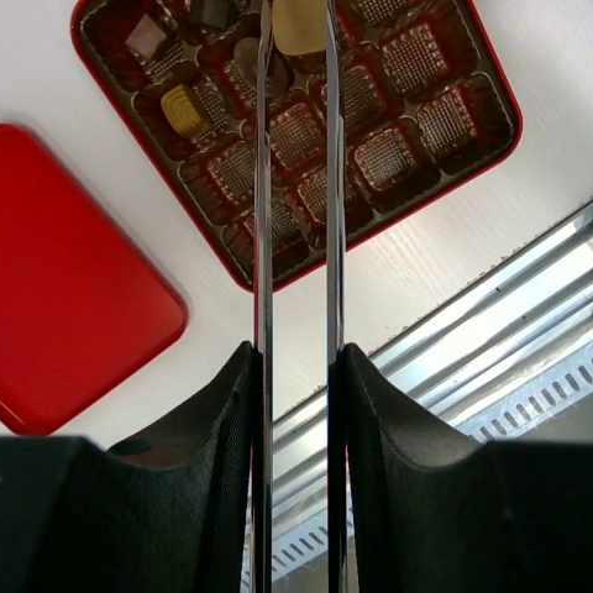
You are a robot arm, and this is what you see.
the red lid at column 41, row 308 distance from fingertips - 28.6 cm
